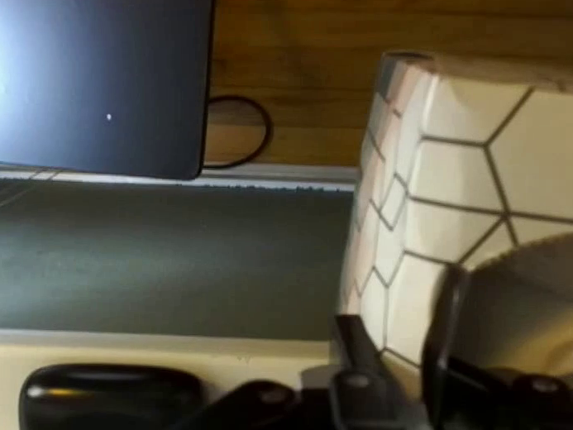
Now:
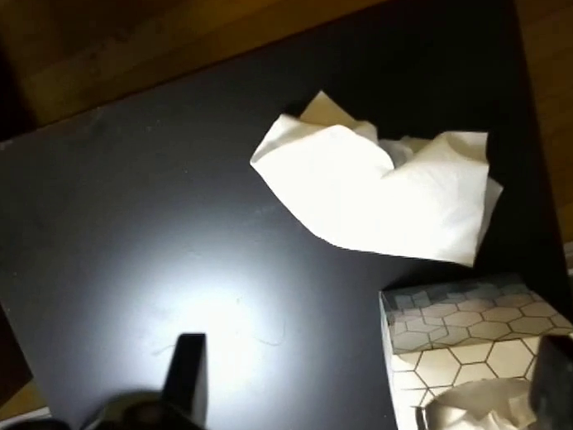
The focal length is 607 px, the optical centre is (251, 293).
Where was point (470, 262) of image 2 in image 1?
out of view
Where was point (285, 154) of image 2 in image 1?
out of view
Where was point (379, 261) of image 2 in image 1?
out of view
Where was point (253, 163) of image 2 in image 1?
out of view
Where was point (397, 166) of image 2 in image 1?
out of view
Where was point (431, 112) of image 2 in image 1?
out of view
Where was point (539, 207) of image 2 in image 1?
out of view
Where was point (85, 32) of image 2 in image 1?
out of view
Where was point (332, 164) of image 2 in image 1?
out of view
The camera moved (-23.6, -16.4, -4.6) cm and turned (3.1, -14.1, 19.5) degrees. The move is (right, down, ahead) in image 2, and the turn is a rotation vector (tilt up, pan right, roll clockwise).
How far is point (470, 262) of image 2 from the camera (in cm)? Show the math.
Match in image 1: out of view, so can't triangulate
Depth by eye ≈ 46.8 cm
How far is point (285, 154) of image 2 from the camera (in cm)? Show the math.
Match in image 1: out of view, so can't triangulate
Depth by eye ≈ 44.9 cm
